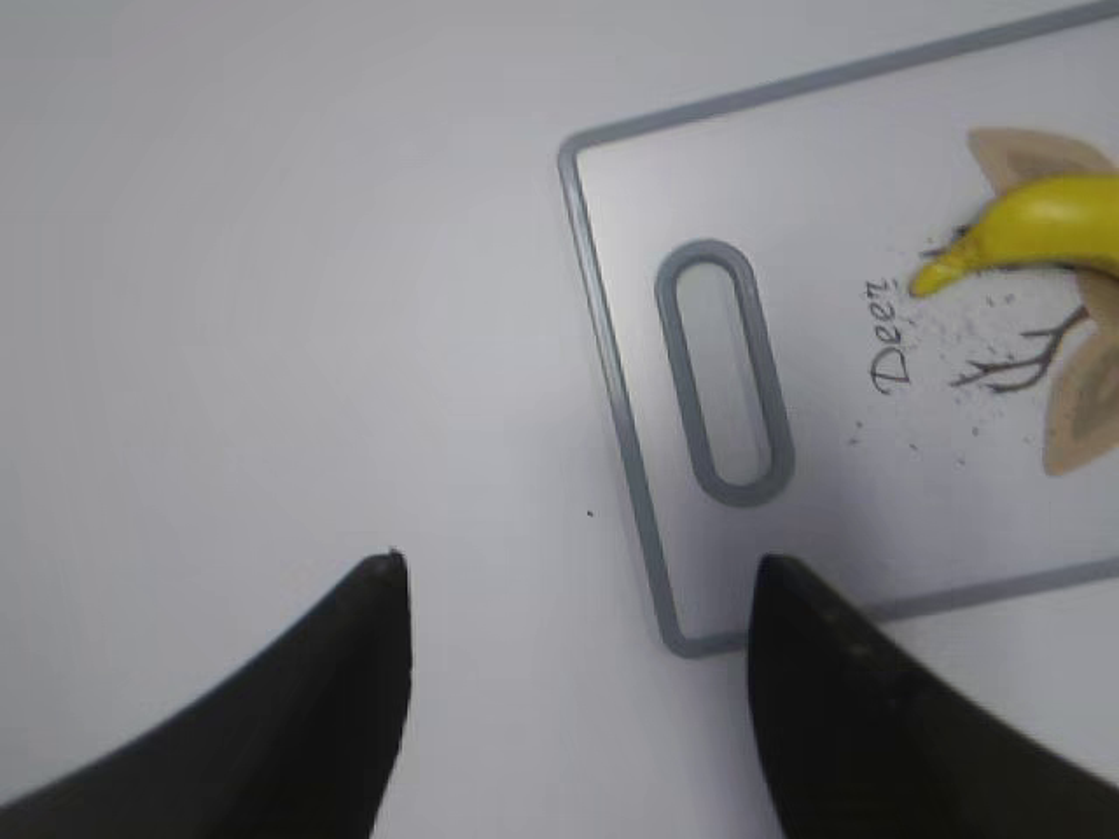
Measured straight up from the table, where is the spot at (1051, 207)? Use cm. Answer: 3.2 centimeters.
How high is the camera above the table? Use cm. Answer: 33.6 centimeters.
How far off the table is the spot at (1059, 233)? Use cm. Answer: 3.1 centimeters.
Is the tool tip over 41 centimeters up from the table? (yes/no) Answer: No.
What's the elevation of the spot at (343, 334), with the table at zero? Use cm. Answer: 0.0 centimeters.
